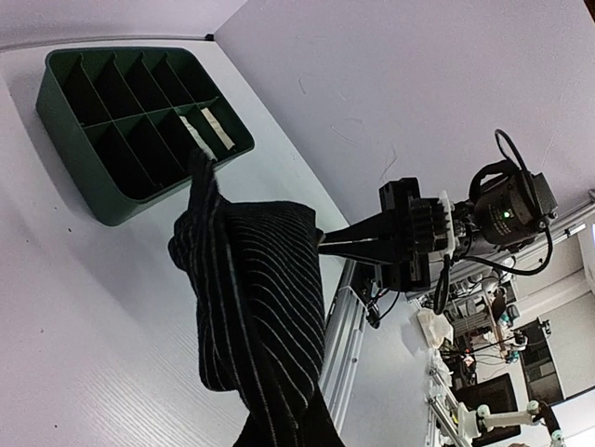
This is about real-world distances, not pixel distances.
Kindly provide the distance between the point at (x=498, y=231) and the point at (x=135, y=49). 526 millimetres.
Is the point at (x=498, y=231) or the point at (x=135, y=49) the nearer one? The point at (x=498, y=231).
Is the point at (x=511, y=316) at less than 2000 millimetres from the camera? No.
What's the depth of the point at (x=448, y=328) in this frame? 979 millimetres.
delta depth the point at (x=350, y=46) vs the point at (x=83, y=141)? 467 millimetres.
What's the distance from my viewpoint to the point at (x=482, y=86)? 675 millimetres.
